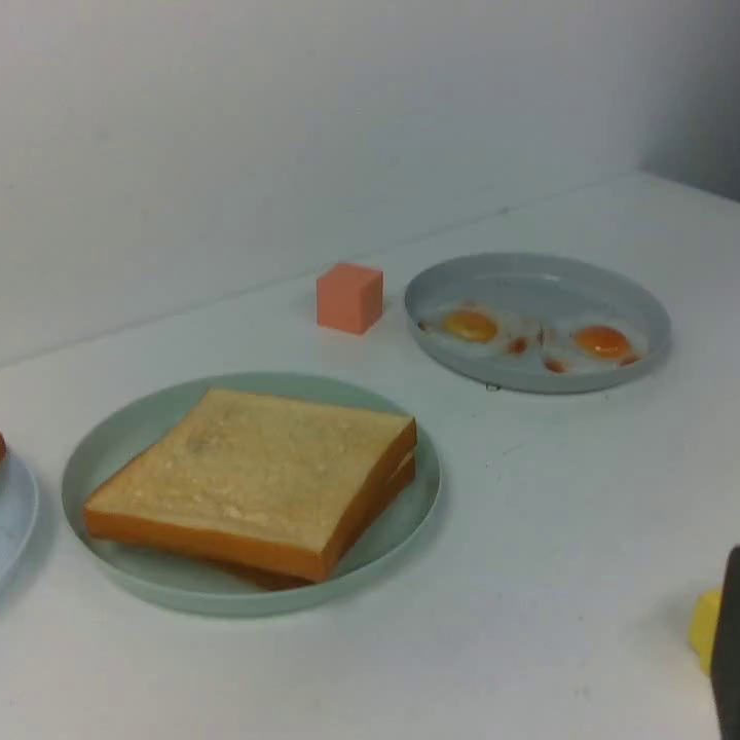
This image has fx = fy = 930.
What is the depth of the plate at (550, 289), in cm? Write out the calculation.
Actual size ≈ 18.3 cm
Edges: (407, 311), (670, 335)
Size in pixels = sqrt((670 - 407)^2 + (335 - 311)^2) = 264 px
Distance from the camera = focal length * actual size / size in pixels = 930 * 18.3 / 264 = 64.5 cm
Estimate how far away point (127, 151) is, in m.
0.576
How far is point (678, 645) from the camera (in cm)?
40.7
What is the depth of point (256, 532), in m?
0.387
